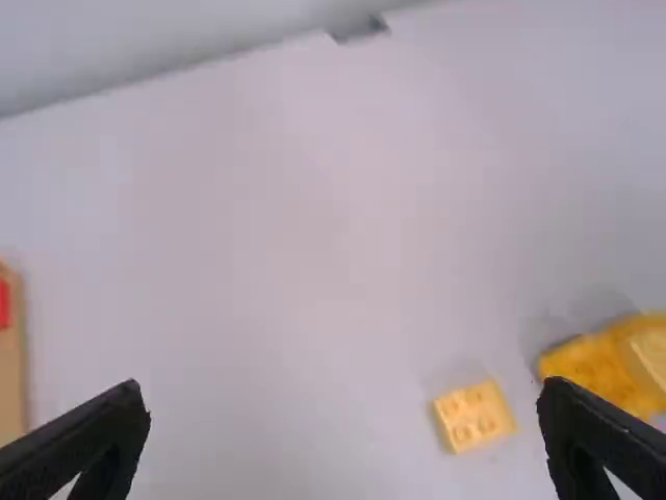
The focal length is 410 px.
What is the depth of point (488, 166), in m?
0.37
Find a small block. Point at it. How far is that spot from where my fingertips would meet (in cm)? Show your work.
Where the fingertips would meet: at (343, 401), depth ~ 9.5 cm
Small block: at (476, 416), depth ~ 24.2 cm
Ahead = object depth - fingertip depth = 24.2 - 9.5 = 14.7 cm
Right of the fingertips ~ 8.0 cm
Down from the fingertips ~ 6.2 cm
Straight-line distance = sqrt(ahead**2 + right**2 + down**2) = sqrt(14.7**2 + 8.0**2 + 6.2**2) = 17.8 cm
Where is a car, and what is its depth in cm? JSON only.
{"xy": [598, 373], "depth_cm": 25.1}
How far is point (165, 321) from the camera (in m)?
0.30
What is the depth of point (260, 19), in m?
0.44
